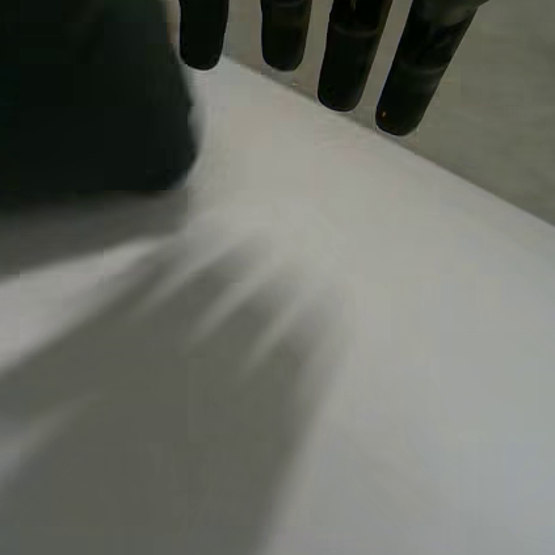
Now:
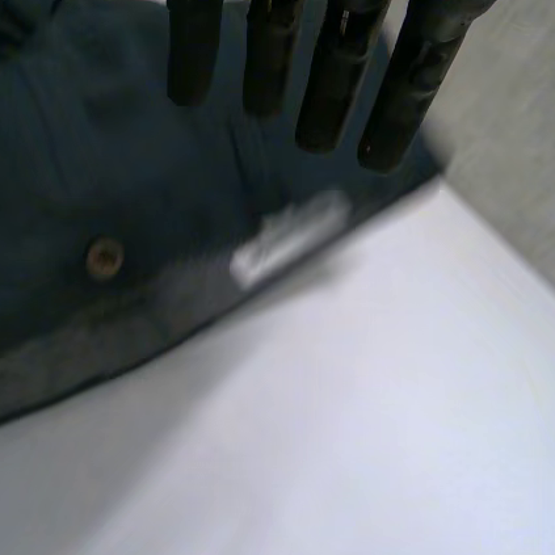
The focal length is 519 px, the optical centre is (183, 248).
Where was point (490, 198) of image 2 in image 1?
[503, 174]
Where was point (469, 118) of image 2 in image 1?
[457, 102]
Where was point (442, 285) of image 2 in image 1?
[495, 266]
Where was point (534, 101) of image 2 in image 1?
[518, 68]
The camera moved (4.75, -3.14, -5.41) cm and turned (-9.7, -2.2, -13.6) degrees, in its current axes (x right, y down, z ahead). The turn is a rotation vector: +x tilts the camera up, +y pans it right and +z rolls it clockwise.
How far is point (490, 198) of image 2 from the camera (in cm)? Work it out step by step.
Same point in image 1: (503, 174)
Lens distortion: small
With the camera's turn undone = (503, 174) rotated by (9.7, 2.2, 13.6) degrees = (560, 165)
Shift in x = 560 - 490 = 70 px
Pixels from centre = 560 - 183 = 377 px
Depth = (focal length * move right - pixels from centre * move ahead) / shift = (519 * 4.75 - 377 * (-5.41)) / 70 = (2465.25 - (-2039.57)) / 70 = 4504.82 / 70 = 64.4 cm
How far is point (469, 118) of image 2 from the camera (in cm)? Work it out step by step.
Same point in image 1: (457, 102)
Lens distortion: small
With the camera's turn undone = (457, 102) rotated by (9.7, 2.2, 13.6) degrees = (539, 76)
Shift in x = 539 - 469 = 70 px
Pixels from centre = 539 - 183 = 356 px
Depth = (focal length * move right - pixels from centre * move ahead) / shift = (519 * 4.75 - 356 * (-5.41)) / 70 = (2465.25 - (-1925.96)) / 70 = 4391.21 / 70 = 62.7 cm
